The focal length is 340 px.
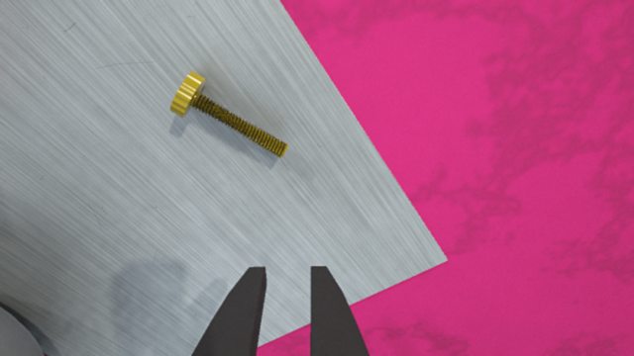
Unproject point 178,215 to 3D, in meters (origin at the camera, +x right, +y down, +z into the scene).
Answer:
(-0.076, 0.020, 0.187)

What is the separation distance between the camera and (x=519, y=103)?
0.161 meters

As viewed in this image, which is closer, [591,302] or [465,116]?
[465,116]

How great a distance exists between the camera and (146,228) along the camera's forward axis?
19.1 cm

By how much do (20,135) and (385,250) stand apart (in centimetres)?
19.7

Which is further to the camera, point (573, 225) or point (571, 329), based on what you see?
point (571, 329)

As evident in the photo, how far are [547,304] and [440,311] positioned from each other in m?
0.073

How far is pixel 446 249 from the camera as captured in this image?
206mm

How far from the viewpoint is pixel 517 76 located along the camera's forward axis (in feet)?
0.508

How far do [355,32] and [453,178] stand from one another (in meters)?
0.092

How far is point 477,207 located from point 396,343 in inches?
4.99

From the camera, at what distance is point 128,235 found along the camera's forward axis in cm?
19.4

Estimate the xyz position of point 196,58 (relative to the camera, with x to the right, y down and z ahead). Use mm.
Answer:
(-52, -51, 146)

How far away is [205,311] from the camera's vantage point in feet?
0.745

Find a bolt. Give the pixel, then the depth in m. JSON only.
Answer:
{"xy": [204, 104], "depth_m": 0.143}

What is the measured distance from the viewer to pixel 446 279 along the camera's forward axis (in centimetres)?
21.9

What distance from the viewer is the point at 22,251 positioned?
0.650 ft
